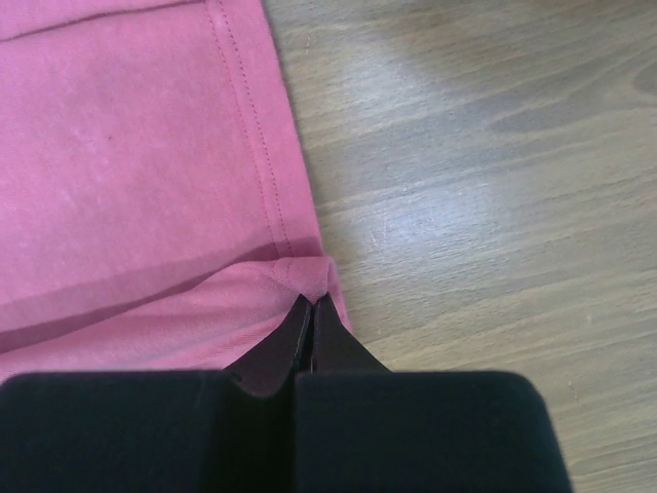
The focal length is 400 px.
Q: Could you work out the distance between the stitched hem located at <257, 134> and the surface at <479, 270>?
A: About 0.114 m.
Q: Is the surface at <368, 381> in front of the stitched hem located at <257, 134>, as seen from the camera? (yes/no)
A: Yes.
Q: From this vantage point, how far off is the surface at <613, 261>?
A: About 0.186 m.
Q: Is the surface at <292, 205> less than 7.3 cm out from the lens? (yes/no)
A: No.
